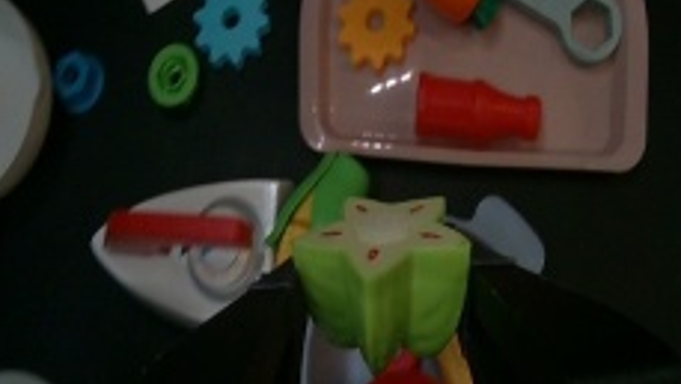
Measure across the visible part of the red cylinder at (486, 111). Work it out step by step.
True span ≈ 7.3 cm
Endpoints: (418, 105), (540, 117)
Apparent span = √((540 - 418)² + (117 - 105)²) = 123 px
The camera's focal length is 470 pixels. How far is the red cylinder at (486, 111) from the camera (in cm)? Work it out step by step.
Distance from the camera = focal length · true span / apparent span = 470 · 7.3 / 123 = 27.9 cm
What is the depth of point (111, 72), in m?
0.33
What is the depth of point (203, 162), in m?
0.31
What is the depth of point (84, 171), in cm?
31.9
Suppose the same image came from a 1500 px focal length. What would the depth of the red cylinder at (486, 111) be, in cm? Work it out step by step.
Distance from the camera = focal length · true span / apparent span = 1500 · 7.3 / 123 = 89.0 cm
